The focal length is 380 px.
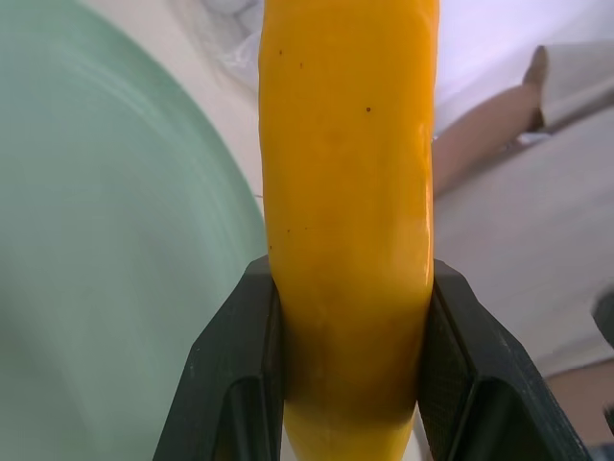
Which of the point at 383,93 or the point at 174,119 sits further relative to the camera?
the point at 174,119

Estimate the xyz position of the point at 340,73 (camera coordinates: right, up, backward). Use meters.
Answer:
(0.005, 0.027, -0.063)

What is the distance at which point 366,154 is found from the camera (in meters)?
0.064

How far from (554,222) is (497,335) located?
1.768ft

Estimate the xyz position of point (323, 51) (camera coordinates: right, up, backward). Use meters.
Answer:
(0.003, 0.030, -0.063)

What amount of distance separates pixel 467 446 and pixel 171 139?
0.688 ft

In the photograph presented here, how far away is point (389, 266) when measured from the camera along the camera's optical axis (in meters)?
0.065

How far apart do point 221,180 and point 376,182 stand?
0.624 feet

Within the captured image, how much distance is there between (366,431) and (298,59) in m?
0.073

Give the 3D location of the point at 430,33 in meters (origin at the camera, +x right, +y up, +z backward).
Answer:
(0.021, 0.034, -0.063)

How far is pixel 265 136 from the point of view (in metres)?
0.070

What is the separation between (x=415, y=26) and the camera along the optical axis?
6.2 centimetres

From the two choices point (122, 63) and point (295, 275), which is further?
point (122, 63)

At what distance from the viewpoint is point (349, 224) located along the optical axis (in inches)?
2.55

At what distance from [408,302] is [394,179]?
2.2cm

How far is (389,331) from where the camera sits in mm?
68

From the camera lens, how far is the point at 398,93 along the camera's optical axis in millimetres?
63

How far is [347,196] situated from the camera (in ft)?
0.211

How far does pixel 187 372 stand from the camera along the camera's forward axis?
6.1 centimetres

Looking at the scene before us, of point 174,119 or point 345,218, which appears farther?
point 174,119
